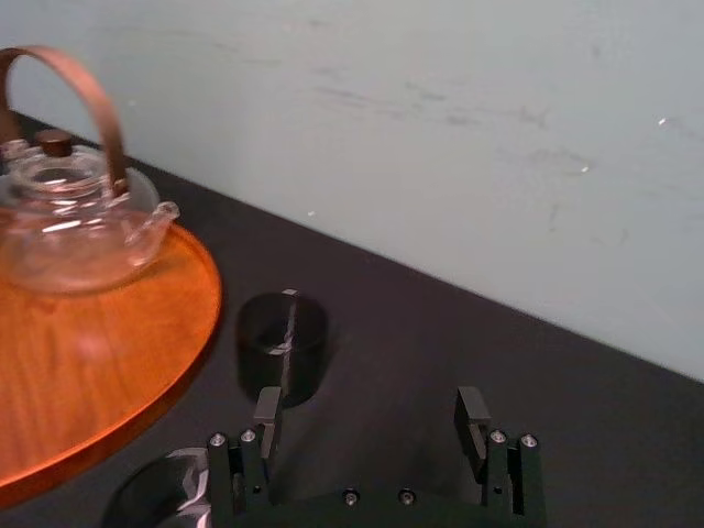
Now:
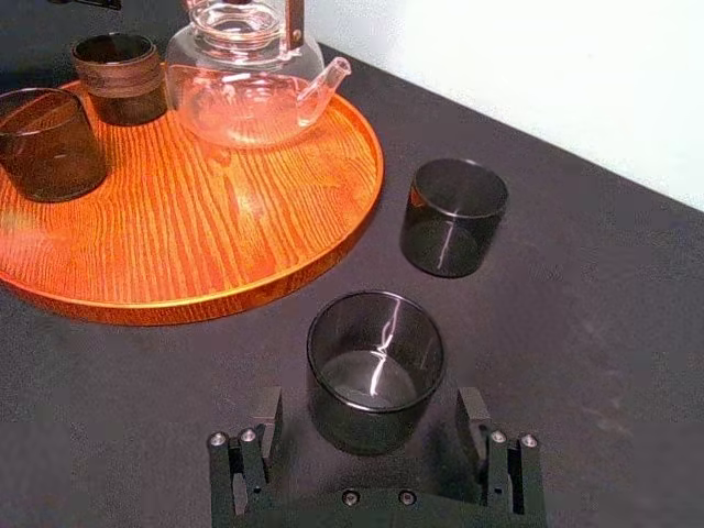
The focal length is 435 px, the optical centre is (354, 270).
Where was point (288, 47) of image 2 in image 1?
[113, 195]
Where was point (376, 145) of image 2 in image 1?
[216, 276]
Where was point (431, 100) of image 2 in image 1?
[276, 224]
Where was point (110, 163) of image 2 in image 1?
out of view
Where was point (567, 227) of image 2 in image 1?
[397, 337]
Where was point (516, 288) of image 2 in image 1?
[351, 408]
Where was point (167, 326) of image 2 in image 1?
out of view
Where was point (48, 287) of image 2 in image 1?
out of view
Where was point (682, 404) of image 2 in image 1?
hidden
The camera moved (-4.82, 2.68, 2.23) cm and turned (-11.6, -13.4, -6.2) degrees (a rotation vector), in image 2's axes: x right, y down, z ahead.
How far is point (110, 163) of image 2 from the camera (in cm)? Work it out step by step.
In image 1: out of view, so can't triangulate
Depth ≈ 36.3 cm
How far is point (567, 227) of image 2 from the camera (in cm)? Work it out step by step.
In image 1: (397, 337)
Lens distortion: small
Corrected for the turn = (397, 337) rotated by (11.6, 13.4, 6.2) degrees = (500, 259)
Disparity in x = 500 - 567 = -67 px
Pixels from centre = 500 - 354 = 146 px
Depth = (focal length × move right - pixels from centre × move ahead) / disparity = (435 × (-4.82) - 146 × 2.23) / (-67) = (-2096.7 - 325.58) / (-67) = -2422.28 / (-67) = 36.2 cm
